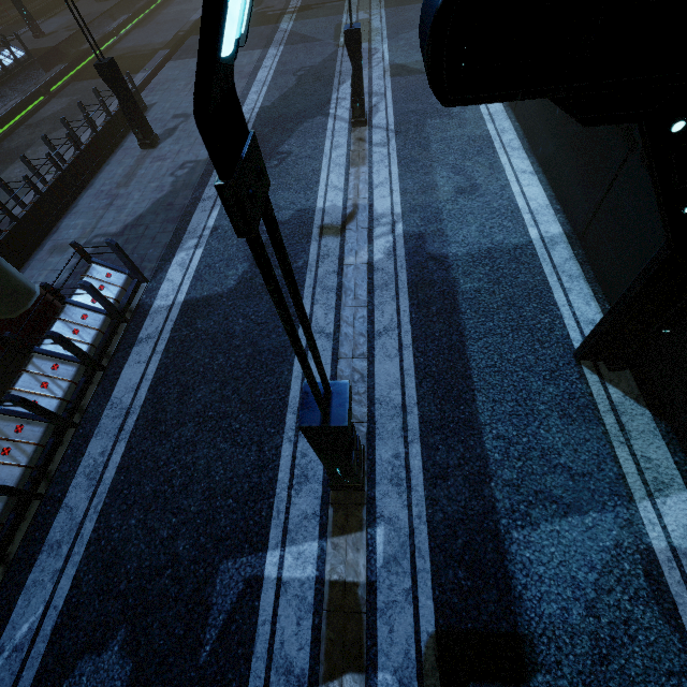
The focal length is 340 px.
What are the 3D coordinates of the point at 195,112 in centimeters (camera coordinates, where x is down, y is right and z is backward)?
(-72, -46, -106)

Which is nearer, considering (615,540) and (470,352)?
(615,540)

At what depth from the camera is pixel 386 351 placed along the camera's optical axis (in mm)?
6449

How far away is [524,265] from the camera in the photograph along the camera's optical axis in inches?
285

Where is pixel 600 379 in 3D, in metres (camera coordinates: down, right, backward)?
(0.59, 4.25, -5.68)

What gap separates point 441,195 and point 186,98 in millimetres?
12726

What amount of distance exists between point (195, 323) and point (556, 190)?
29.3ft

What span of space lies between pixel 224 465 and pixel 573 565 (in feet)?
16.7

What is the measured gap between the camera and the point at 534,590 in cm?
427

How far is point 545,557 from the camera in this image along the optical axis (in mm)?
4438

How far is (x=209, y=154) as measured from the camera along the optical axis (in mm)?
1169

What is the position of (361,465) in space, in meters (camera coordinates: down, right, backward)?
(1.79, 0.26, -5.05)

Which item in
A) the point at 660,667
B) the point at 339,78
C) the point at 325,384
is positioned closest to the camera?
the point at 325,384

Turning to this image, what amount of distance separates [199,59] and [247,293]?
275 inches

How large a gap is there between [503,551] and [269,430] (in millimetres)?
3819

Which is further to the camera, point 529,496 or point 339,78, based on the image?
point 339,78

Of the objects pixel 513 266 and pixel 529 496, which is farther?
pixel 513 266

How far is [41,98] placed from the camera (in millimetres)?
19375

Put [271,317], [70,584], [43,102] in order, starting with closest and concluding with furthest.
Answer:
1. [70,584]
2. [271,317]
3. [43,102]

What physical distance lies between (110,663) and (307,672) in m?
2.53

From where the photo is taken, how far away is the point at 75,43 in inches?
926

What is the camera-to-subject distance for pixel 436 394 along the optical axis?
5.86m

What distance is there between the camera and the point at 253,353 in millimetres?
6770
